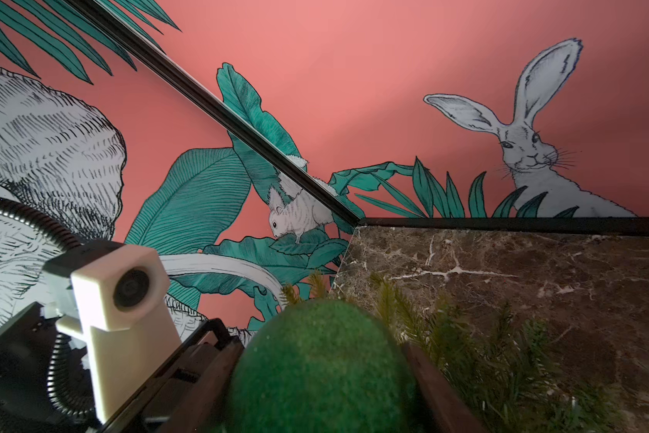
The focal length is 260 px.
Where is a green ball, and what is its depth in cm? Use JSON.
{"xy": [322, 374], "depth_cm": 6.6}
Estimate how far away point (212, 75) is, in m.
0.59
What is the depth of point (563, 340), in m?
0.35
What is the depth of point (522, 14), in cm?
25.6
